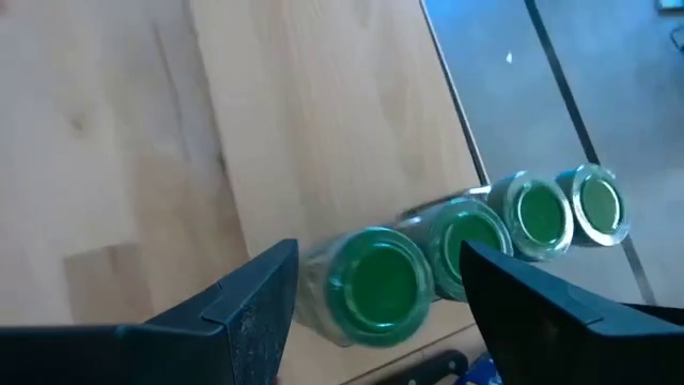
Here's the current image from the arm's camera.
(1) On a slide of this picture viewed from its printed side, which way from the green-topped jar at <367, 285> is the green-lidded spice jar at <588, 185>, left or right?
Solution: Right
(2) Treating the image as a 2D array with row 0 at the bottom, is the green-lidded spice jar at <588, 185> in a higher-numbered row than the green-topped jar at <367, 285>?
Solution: Yes
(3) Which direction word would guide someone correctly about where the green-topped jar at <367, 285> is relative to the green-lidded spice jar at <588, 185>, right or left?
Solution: Left
